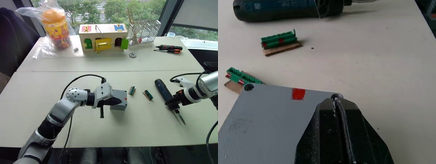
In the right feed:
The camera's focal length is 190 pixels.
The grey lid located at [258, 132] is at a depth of 12.0 cm.
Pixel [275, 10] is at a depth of 28.8 cm.
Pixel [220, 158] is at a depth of 10.8 cm.
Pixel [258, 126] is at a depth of 12.3 cm.
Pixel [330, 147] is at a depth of 6.0 cm.
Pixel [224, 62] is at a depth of 24.3 cm.
